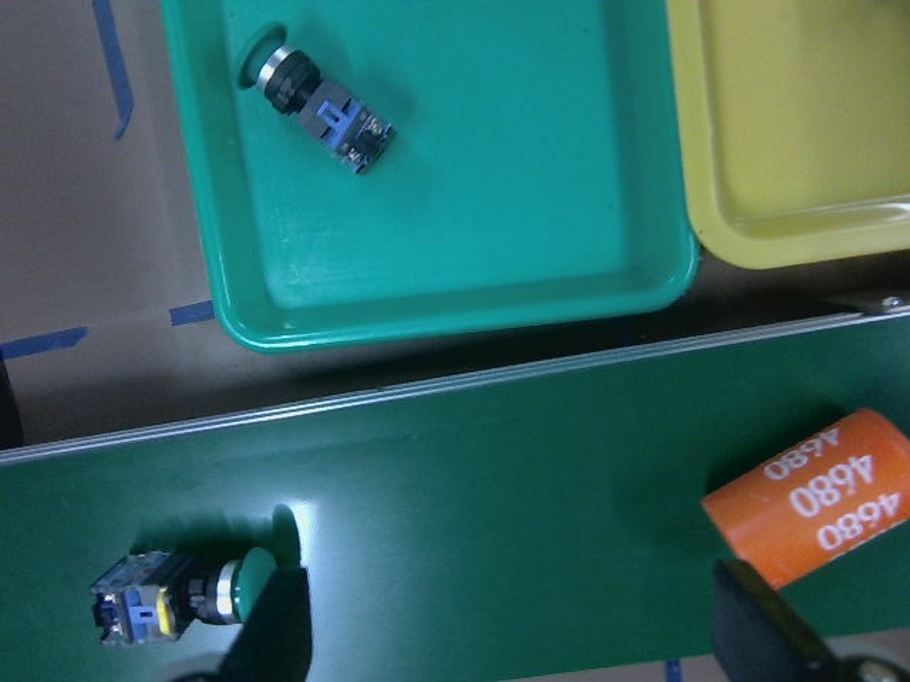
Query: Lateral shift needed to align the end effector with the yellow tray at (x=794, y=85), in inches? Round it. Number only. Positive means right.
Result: 6
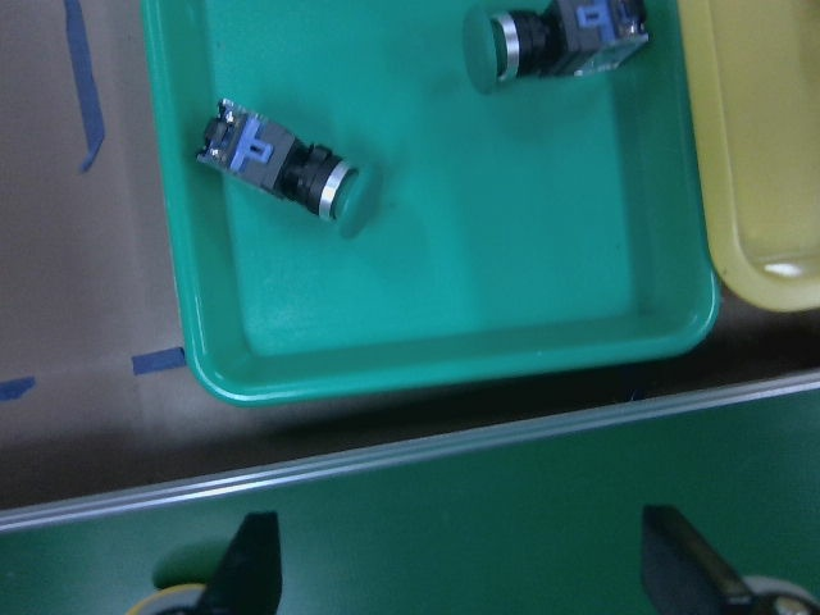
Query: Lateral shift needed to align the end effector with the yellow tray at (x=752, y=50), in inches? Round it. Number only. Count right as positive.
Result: 6
